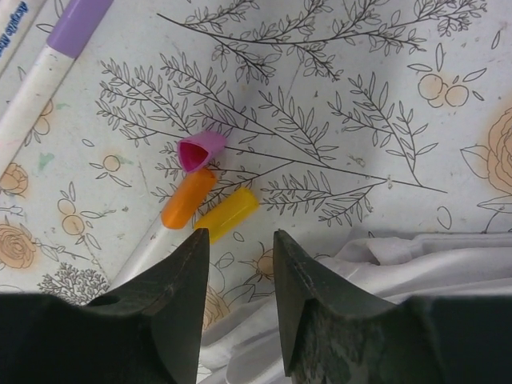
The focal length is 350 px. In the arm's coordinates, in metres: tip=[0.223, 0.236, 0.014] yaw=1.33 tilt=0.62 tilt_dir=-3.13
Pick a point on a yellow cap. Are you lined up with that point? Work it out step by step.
Yellow cap: pixel (230, 212)
Where the gripper would land if it went straight down: (245, 225)
Gap right in the image: about -0.005 m
Gap up in the image: about 0.008 m
Image right, in the arm's axes = (cos(yaw), sin(yaw)) = (cos(1.33), sin(1.33)) = (0.238, 0.971)
Image up, in the arm's axes = (-sin(yaw), cos(yaw)) = (-0.971, 0.238)
Move = gap right * image right + gap up * image up = -0.005 * (0.238, 0.971) + 0.008 * (-0.971, 0.238) = (-0.009, -0.003) m
Target = tip + move = (0.223, 0.236) + (-0.009, -0.003) = (0.214, 0.233) m
Length of the move = sqrt((-0.009)^2 + (-0.003)^2) = 0.009 m
Lined up (within 0.02 m)? 0.009 < 0.02, so yes
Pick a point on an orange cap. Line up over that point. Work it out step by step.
Orange cap: pixel (186, 200)
Where the gripper would land if it went straight down: (245, 225)
Gap right in the image: about -0.025 m
Gap up in the image: about 0.013 m
Image right, in the arm's axes = (cos(yaw), sin(yaw)) = (cos(1.33), sin(1.33)) = (0.238, 0.971)
Image up, in the arm's axes = (-sin(yaw), cos(yaw)) = (-0.971, 0.238)
Move = gap right * image right + gap up * image up = -0.025 * (0.238, 0.971) + 0.013 * (-0.971, 0.238) = (-0.019, -0.021) m
Target = tip + move = (0.223, 0.236) + (-0.019, -0.021) = (0.204, 0.215) m
Length of the move = sqrt((-0.019)^2 + (-0.021)^2) = 0.028 m
Lined up to begin with (within 0.02 m)? 0.028 >= 0.02, so no
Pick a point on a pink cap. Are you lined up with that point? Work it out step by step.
Pink cap: pixel (202, 146)
Where the gripper would land if it went straight down: (245, 225)
Gap right in the image: about -0.010 m
Gap up in the image: about 0.041 m
Image right, in the arm's axes = (cos(yaw), sin(yaw)) = (cos(1.33), sin(1.33)) = (0.238, 0.971)
Image up, in the arm's axes = (-sin(yaw), cos(yaw)) = (-0.971, 0.238)
Move = gap right * image right + gap up * image up = -0.010 * (0.238, 0.971) + 0.041 * (-0.971, 0.238) = (-0.042, 0.000) m
Target = tip + move = (0.223, 0.236) + (-0.042, 0.000) = (0.181, 0.236) m
Length of the move = sqrt((-0.042)^2 + 0.000^2) = 0.042 m
Lined up (within 0.02 m)? 0.042 >= 0.02, so no
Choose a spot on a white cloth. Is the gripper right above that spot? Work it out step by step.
White cloth: pixel (509, 263)
Where the gripper would land if it went straight down: (245, 225)
Gap right in the image: about 0.106 m
Gap up in the image: about -0.004 m
Image right, in the arm's axes = (cos(yaw), sin(yaw)) = (cos(1.33), sin(1.33)) = (0.238, 0.971)
Image up, in the arm's axes = (-sin(yaw), cos(yaw)) = (-0.971, 0.238)
Move = gap right * image right + gap up * image up = 0.106 * (0.238, 0.971) + (-0.004) * (-0.971, 0.238) = (0.029, 0.102) m
Target = tip + move = (0.223, 0.236) + (0.029, 0.102) = (0.252, 0.338) m
Length of the move = sqrt(0.029^2 + 0.102^2) = 0.106 m
Lined up (within 0.02 m)? 0.106 >= 0.02, so no
